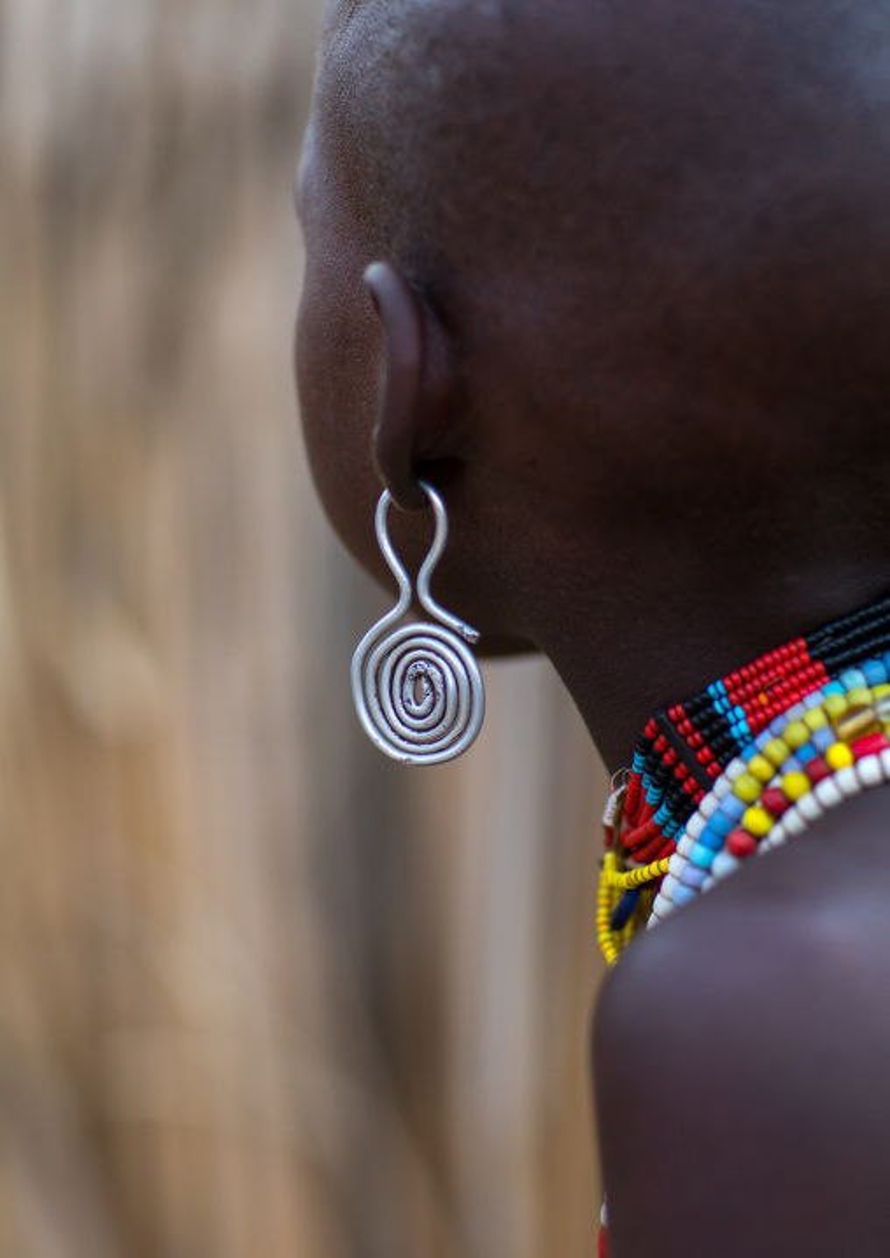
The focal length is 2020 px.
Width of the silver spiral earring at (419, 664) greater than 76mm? No.
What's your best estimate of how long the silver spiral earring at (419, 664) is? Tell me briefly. Probably 73mm.
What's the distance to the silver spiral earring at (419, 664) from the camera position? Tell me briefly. Around 525mm.
